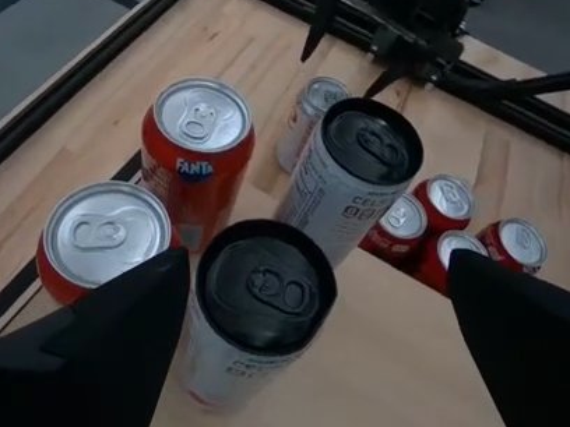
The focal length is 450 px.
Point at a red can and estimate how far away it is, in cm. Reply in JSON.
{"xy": [513, 242], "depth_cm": 45.1}
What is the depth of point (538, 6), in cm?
268.6
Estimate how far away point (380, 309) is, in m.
0.352
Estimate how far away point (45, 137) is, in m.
0.520
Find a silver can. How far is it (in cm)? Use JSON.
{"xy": [324, 91], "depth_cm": 51.2}
